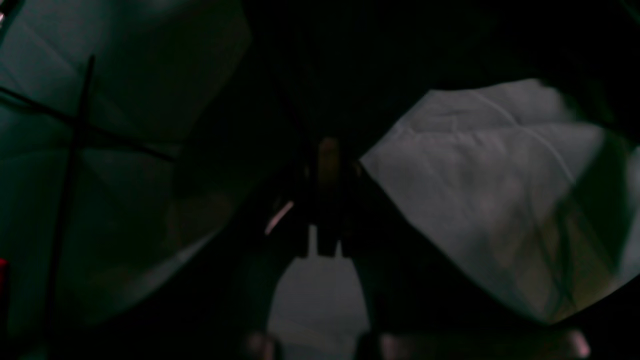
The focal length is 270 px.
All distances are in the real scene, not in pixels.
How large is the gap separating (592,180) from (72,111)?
37.6cm

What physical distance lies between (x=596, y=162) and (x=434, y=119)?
15.7cm

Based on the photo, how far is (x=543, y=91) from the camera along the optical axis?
0.22 m

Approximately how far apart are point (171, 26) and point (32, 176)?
0.11m

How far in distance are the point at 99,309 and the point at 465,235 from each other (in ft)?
0.77

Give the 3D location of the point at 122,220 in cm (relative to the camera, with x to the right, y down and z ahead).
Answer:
(-10.9, 2.0, 14.5)

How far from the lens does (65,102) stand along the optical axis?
0.14 m

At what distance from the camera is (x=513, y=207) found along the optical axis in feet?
0.70

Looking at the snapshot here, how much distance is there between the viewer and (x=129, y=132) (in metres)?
0.15

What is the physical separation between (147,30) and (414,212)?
0.21m

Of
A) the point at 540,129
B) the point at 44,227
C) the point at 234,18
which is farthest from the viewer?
the point at 540,129

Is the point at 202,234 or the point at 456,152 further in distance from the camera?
the point at 456,152

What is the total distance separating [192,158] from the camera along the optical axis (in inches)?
6.19

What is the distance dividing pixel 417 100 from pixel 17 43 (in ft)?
0.79

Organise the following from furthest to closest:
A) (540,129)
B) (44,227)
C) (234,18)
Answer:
(540,129) → (234,18) → (44,227)

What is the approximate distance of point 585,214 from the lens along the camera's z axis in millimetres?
227

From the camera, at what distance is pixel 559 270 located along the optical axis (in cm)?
22.3

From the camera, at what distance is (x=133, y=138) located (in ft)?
0.49

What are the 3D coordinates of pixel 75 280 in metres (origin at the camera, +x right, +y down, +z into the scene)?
(-0.128, 0.050, 0.137)

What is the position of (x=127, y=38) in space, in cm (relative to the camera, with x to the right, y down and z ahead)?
(-11.5, -8.4, 15.6)

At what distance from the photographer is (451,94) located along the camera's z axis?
20.4cm

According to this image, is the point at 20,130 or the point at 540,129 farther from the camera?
the point at 540,129

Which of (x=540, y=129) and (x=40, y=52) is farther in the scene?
(x=540, y=129)
